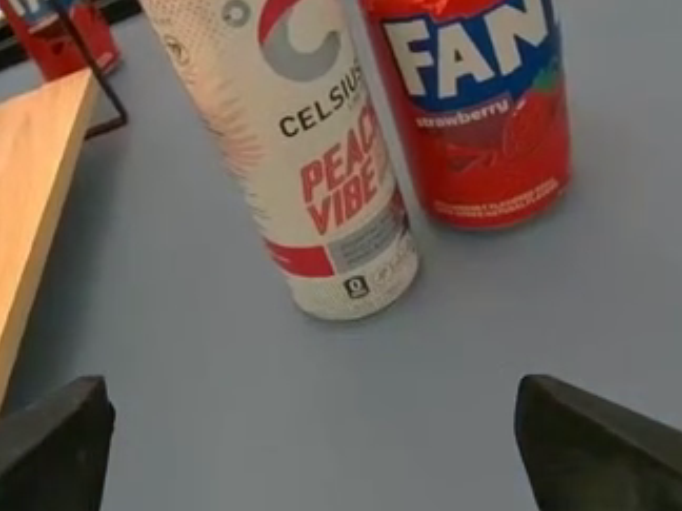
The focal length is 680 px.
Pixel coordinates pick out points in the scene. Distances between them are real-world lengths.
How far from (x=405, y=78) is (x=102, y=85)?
0.303 meters

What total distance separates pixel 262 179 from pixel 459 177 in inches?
3.60

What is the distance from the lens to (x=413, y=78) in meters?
0.261

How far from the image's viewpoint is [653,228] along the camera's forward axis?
293 millimetres

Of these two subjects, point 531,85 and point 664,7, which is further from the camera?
point 664,7

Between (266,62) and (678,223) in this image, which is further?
(678,223)

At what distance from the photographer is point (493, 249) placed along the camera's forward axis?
0.309 metres

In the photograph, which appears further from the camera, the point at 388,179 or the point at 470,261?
the point at 470,261

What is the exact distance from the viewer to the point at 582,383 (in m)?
0.253

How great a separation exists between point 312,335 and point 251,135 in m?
0.108

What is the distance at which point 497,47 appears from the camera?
0.248 metres

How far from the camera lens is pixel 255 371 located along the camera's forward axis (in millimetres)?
297

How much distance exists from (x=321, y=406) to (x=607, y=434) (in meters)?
0.196

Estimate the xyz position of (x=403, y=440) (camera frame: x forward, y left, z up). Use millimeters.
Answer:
(256, -23, -69)

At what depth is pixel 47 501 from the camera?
7.5cm

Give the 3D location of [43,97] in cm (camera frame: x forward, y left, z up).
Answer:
(46.0, 20.9, 11.1)

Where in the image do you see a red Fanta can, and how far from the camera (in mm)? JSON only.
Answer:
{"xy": [466, 64], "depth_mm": 251}

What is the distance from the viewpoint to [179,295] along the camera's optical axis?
0.348 m
